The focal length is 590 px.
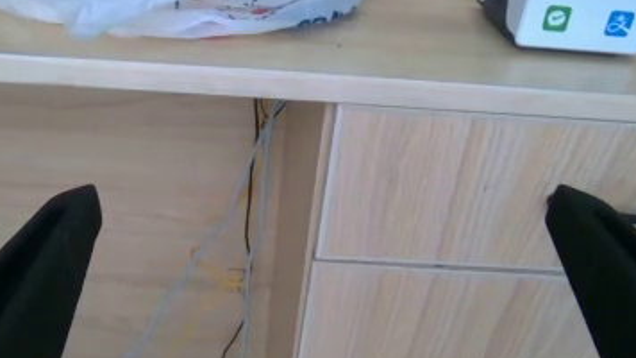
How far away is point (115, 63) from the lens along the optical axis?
0.349 meters

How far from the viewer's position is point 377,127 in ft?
1.281

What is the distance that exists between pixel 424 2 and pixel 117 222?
2.255 feet

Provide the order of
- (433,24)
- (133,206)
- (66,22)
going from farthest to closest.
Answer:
1. (133,206)
2. (433,24)
3. (66,22)

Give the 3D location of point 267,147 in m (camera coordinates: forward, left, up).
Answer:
(0.898, 0.077, 0.045)

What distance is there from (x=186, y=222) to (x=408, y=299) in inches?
23.52

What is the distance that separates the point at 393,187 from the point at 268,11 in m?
0.148

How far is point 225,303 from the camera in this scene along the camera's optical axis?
1.104 meters

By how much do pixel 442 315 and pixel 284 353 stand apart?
0.179m

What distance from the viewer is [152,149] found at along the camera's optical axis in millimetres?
922

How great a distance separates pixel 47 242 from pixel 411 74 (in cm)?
30.7

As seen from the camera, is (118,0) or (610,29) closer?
(118,0)

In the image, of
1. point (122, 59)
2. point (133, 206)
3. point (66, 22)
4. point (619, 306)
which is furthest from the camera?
point (133, 206)

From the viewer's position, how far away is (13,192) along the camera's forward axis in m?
0.962

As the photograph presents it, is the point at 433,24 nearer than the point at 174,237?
Yes

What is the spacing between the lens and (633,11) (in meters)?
0.434

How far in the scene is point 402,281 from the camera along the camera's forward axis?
47.2 cm

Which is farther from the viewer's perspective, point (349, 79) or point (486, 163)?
point (486, 163)

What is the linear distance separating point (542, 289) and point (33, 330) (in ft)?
1.528

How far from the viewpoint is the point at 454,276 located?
1.552 ft

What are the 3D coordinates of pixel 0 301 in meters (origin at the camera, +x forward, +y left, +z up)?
(0.091, 0.051, -0.020)

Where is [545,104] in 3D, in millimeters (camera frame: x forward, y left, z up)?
(386, -146, 46)

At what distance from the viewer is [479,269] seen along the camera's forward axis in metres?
0.471
